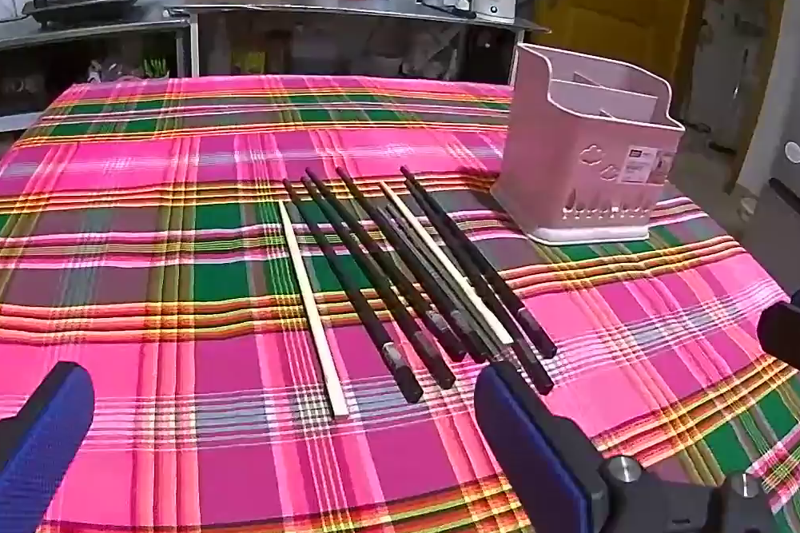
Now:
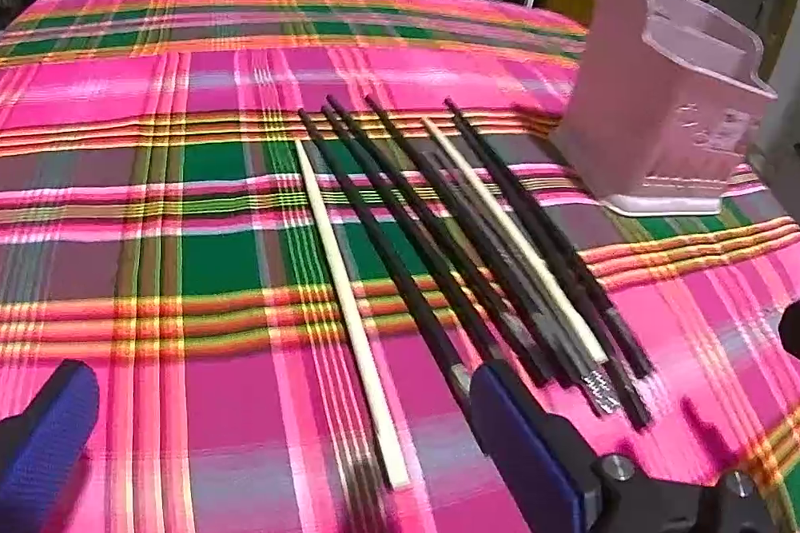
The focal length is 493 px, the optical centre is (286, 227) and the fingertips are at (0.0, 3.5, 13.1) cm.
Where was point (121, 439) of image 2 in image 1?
[147, 388]
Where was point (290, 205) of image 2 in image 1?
[273, 244]
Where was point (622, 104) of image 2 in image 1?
[538, 154]
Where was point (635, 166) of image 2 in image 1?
[553, 204]
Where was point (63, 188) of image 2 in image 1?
[105, 233]
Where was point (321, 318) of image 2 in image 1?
[291, 315]
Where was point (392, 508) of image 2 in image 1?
[335, 430]
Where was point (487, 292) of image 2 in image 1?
[417, 298]
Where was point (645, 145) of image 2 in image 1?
[558, 185]
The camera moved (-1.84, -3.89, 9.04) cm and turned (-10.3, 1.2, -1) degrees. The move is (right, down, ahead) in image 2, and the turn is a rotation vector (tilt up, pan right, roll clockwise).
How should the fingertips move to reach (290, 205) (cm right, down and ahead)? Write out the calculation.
In image 1: (273, 244)
Lens distortion: small
With the camera's turn undone = (273, 244) rotated by (10.3, -1.2, 1) degrees = (263, 155)
Disparity in y = 155 - 205 = -50 px
Pixels from centre = 155 - 227 = -72 px
Depth = (focal length · move down - pixels from centre · move ahead) / disparity = (493 · (-3.89) - (-72) · 9.04) / (-50) = (-1917.77 - (-650.88)) / (-50) = -1266.89 / (-50) = 25.3 cm
Right of the camera = (x - centre x) · depth / focal length = (290 - 286) · 25.3 / 493 = 0.2 cm
Down from the camera = (y - centre y) · depth / focal length = (205 - 227) · 25.3 / 493 = -1.1 cm
Offset = (right, down, depth) - fingertips = (0.2, -1.1, 25.3) - (0.0, 3.5, 13.1) = (0.2, -4.6, 12.2) cm
Is that point where the fingertips would close? no
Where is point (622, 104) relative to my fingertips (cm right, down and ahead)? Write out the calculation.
In image 1: (538, 154)
Lens distortion: too large to triangulate
Depth ≈ 24.9 cm
Right of the camera ≈ 21.1 cm
Down from the camera ≈ -7.7 cm
Offset = (right, down, depth) - fingertips = (21.1, -7.7, 24.9) - (0.0, 3.5, 13.1) = (21.1, -11.2, 11.8) cm
Is that point where the fingertips would close? no
